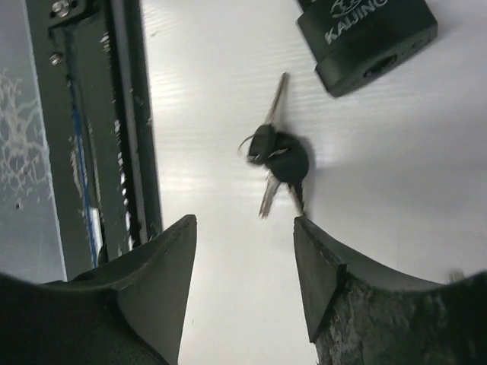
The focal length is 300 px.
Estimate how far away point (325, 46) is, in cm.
15.5
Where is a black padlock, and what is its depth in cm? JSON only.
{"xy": [359, 39], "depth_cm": 14.5}
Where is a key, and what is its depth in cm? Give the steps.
Pixel: (261, 148)
Endpoints: (255, 164), (289, 76)
Size in the image = √((289 − 255)² + (164 − 76)²) = 94 px
Real size ≈ 6.2 cm
Depth = focal length × real size / size in the image = 300 × 6.2 / 94 = 19.8 cm
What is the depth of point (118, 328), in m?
0.061
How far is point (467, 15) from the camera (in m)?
0.146
